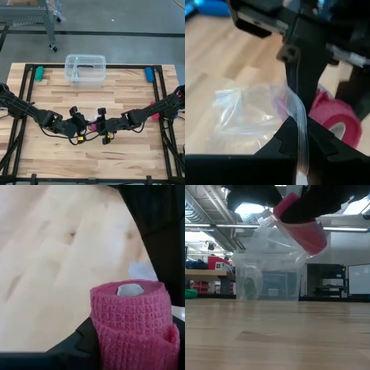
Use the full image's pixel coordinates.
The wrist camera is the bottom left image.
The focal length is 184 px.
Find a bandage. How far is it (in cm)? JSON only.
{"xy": [132, 319], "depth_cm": 6.8}
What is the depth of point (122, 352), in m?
0.067
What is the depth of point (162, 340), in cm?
6.6
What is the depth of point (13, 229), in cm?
28.3
